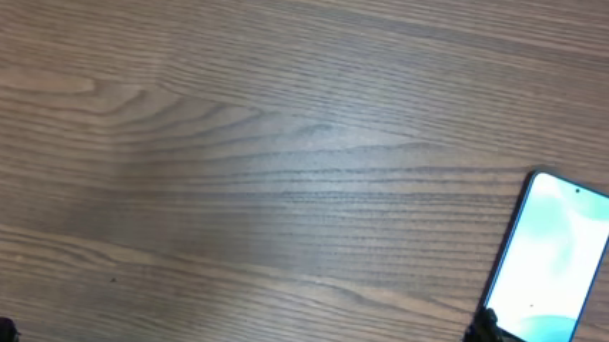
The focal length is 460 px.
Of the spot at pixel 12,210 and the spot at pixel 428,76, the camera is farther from the spot at pixel 428,76.
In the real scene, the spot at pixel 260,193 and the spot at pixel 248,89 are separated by 8.2 centimeters, point to point.
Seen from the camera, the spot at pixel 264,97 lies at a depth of 36.4 centimeters.
